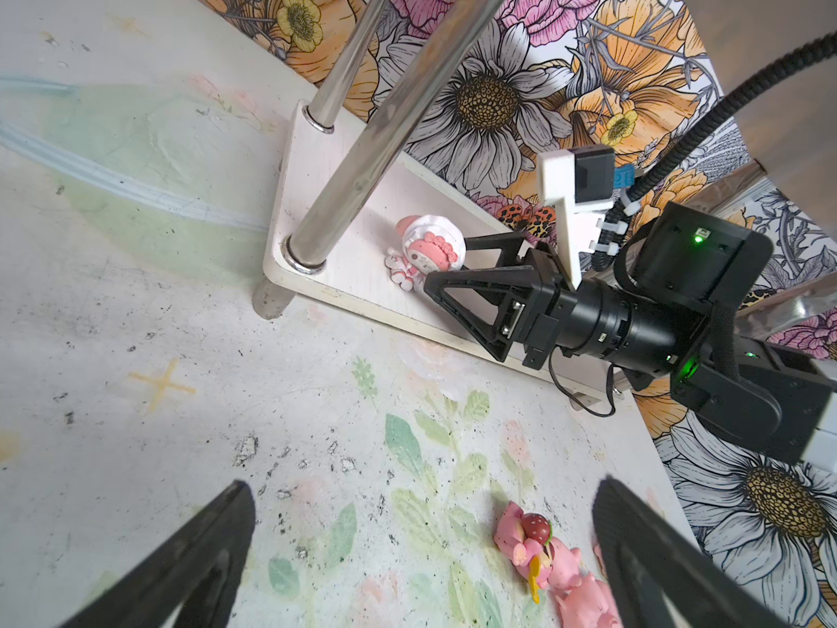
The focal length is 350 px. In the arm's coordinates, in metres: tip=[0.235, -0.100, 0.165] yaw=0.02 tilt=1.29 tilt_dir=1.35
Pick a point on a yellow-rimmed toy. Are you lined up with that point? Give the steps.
Yellow-rimmed toy: at (530, 538)
Spot straight below the gripper: (229, 577)
Error right in the picture ≈ 0.216 m
Error up in the picture ≈ 0.035 m
Picture right, in the arm's axes = (cos(yaw), sin(yaw)) = (cos(0.02), sin(0.02)) = (1.000, 0.020)
Picture up, in the arm's axes = (-sin(yaw), cos(yaw)) = (-0.020, 1.000)
Move = error right * picture right + error up * picture up = 0.216 * (1.000, 0.020) + 0.035 * (-0.020, 1.000) = (0.215, 0.039) m
Target = tip + move = (0.235, -0.100) + (0.215, 0.039) = (0.450, -0.061) m
Distance to move = sqrt(0.215^2 + 0.039^2) = 0.219 m
Lined up (within 0.02 m)? 0.219 >= 0.02, so no
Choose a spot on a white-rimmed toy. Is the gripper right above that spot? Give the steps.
White-rimmed toy: at (430, 253)
Spot straight below the gripper: (229, 577)
Error right in the picture ≈ 0.048 m
Error up in the picture ≈ 0.177 m
Picture right, in the arm's axes = (cos(yaw), sin(yaw)) = (cos(0.02), sin(0.02)) = (1.000, 0.020)
Picture up, in the arm's axes = (-sin(yaw), cos(yaw)) = (-0.020, 1.000)
Move = error right * picture right + error up * picture up = 0.048 * (1.000, 0.020) + 0.177 * (-0.020, 1.000) = (0.044, 0.178) m
Target = tip + move = (0.235, -0.100) + (0.044, 0.178) = (0.279, 0.078) m
Distance to move = sqrt(0.044^2 + 0.178^2) = 0.183 m
Lined up (within 0.02 m)? 0.183 >= 0.02, so no
